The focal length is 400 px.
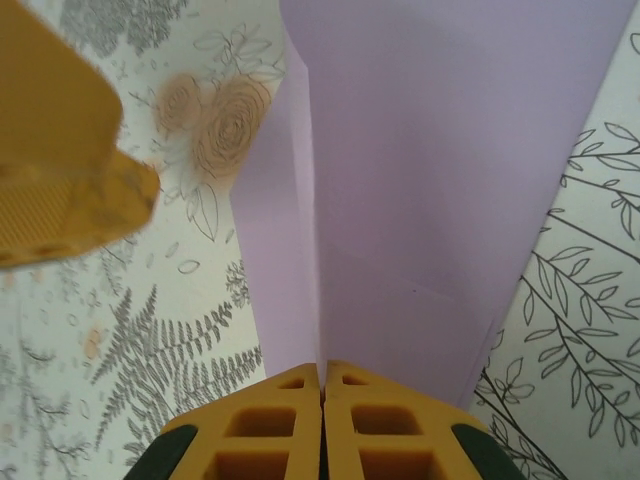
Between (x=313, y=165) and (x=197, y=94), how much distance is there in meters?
0.080

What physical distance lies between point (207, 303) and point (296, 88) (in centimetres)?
8.5

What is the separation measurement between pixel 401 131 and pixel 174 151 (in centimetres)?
11.0

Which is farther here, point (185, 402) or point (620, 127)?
point (185, 402)

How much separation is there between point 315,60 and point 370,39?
22mm

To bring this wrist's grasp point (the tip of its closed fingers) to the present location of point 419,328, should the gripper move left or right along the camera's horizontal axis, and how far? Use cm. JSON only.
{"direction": "right", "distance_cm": 2.4}

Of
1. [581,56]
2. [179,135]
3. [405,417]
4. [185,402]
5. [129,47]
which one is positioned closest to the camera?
[405,417]

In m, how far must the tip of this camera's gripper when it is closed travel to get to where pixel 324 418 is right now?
0.027

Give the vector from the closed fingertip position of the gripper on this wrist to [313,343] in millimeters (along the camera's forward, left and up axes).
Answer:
(23, 3, 3)

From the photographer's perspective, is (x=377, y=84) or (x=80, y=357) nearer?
(x=377, y=84)

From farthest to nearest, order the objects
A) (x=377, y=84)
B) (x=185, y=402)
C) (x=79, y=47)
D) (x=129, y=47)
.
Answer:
(x=79, y=47), (x=129, y=47), (x=185, y=402), (x=377, y=84)

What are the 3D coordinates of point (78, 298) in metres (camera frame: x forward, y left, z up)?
(0.201, 0.125, -0.030)

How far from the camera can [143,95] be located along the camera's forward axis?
0.647ft

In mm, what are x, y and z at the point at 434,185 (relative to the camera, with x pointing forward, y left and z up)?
(102, -29, 14)

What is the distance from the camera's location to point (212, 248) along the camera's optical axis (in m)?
0.151

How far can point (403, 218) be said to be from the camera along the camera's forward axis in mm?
106

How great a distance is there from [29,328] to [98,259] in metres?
0.077

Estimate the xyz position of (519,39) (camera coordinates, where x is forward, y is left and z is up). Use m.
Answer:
(0.099, -0.050, 0.051)

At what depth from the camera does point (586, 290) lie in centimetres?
8.5

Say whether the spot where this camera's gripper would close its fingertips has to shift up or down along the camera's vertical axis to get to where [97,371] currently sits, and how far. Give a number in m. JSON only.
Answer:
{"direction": "down", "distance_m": 0.027}

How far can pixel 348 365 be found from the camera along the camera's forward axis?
0.087m

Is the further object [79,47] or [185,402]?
[79,47]

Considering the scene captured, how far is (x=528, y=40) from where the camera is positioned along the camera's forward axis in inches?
3.86

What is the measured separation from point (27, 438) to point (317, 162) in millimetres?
217

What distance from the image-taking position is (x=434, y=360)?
0.320ft

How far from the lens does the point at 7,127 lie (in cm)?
5.3

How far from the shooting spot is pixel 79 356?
7.53 inches
